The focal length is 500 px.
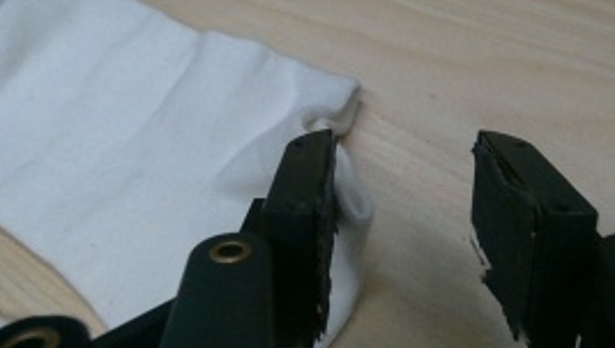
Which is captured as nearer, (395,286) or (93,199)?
(395,286)

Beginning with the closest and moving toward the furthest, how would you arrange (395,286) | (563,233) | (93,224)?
(563,233) < (395,286) < (93,224)

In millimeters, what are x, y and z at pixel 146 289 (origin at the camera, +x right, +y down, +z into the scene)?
(-39, 28, 130)

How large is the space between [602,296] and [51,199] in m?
0.14

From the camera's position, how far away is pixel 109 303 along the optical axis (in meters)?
0.13

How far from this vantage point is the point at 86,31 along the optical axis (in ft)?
0.57

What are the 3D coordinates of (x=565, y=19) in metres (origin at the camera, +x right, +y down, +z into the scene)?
(0.081, -0.049, 0.147)

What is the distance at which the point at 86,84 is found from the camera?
165 millimetres

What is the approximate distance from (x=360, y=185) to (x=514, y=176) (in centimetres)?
5.8

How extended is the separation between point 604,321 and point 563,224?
13 millimetres

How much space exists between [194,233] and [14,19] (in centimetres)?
11.2

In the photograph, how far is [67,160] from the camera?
0.15 m

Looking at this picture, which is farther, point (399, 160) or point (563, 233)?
point (399, 160)

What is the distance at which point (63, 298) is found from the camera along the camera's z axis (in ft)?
0.45

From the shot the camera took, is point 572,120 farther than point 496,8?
No

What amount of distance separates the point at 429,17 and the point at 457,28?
10 mm

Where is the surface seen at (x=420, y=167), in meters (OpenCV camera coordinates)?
(0.031, -0.002, 0.135)

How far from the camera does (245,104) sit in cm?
14.2

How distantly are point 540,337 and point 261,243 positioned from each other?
0.04 meters

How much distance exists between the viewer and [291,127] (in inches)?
5.25

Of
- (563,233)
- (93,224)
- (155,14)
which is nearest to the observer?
(563,233)

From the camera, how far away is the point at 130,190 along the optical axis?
14.7 centimetres

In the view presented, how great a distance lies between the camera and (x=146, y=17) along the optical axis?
173 millimetres
